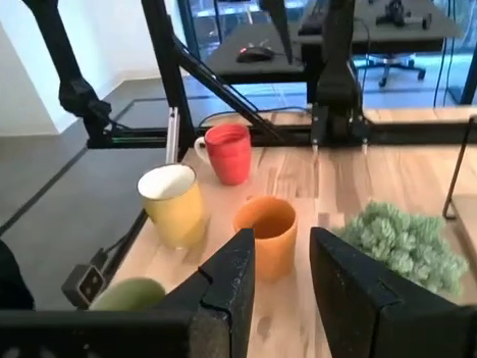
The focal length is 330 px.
Put a dot at the midpoint of the orange mug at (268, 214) and the plant: is the plant to the dot's right or left?
A: left
B: right
B

Which way in the image should the plant be dragged so it ends up nearer the orange mug, left or right?
A: left
B: right
A

